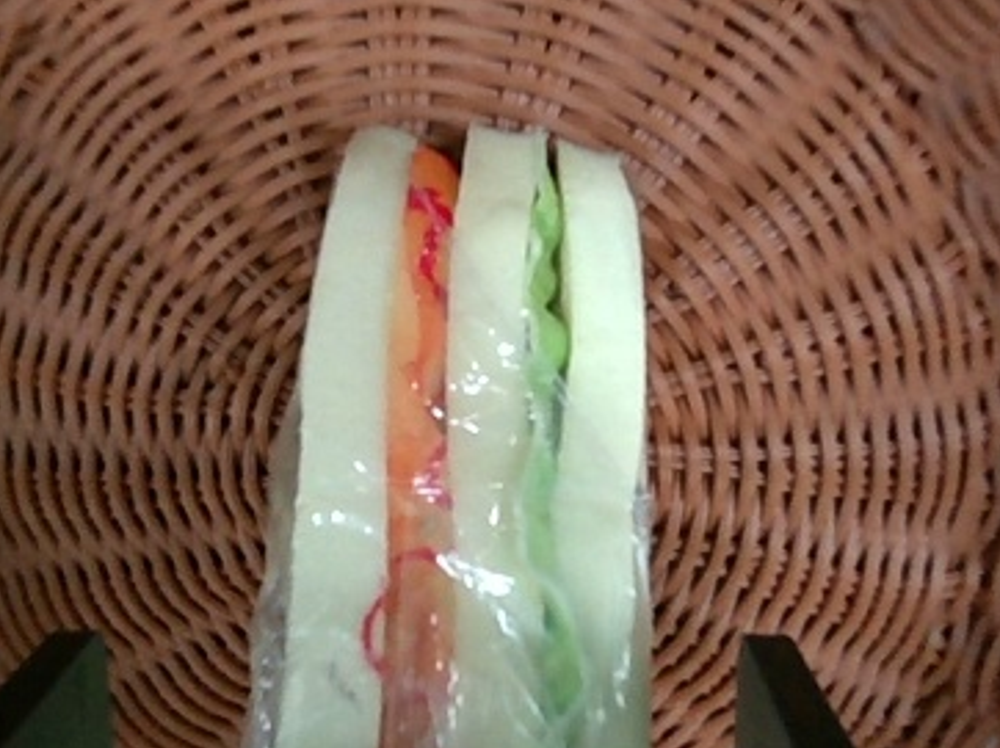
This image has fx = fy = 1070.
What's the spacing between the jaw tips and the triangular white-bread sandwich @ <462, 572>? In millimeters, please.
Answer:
Around 30 mm, I'd say.
